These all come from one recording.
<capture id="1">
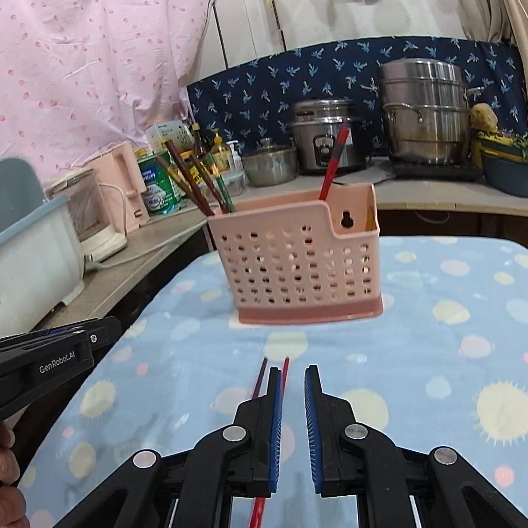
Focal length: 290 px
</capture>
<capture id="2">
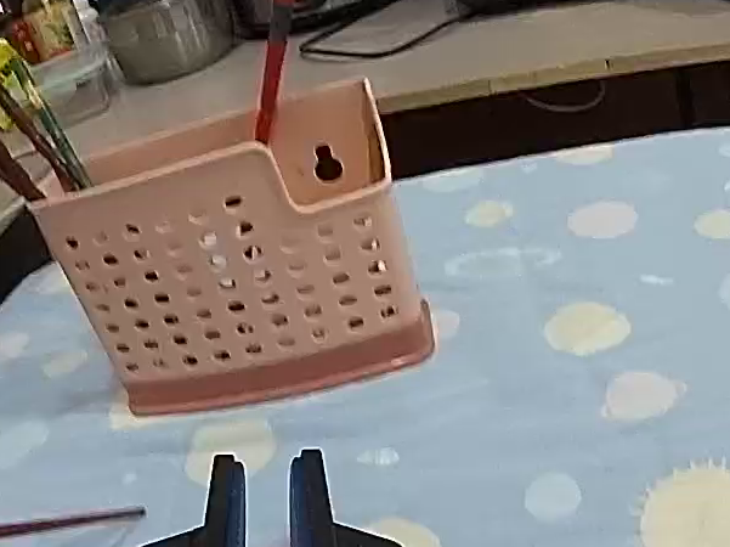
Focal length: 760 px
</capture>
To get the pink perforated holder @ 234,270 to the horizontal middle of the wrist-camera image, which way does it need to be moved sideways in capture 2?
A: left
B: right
B: right
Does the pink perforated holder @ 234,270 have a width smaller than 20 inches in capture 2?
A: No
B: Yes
B: Yes
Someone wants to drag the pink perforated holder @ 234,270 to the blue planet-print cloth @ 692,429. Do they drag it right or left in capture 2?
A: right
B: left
A: right
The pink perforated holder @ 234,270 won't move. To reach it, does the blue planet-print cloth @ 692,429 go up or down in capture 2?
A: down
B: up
B: up
